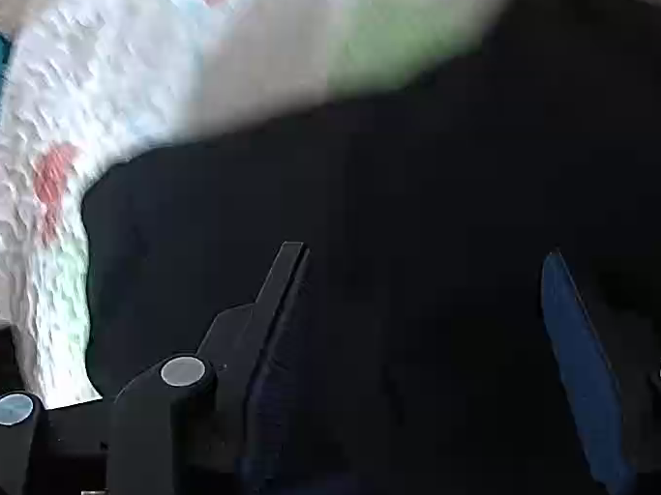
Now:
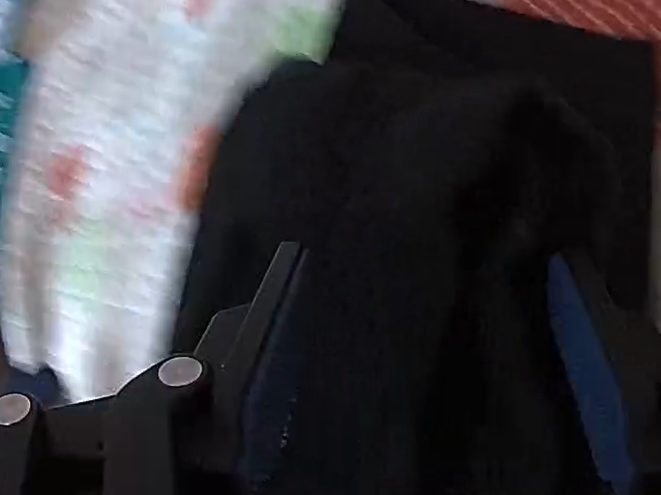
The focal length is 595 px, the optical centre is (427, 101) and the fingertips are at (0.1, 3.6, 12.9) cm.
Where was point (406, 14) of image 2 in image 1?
[605, 31]
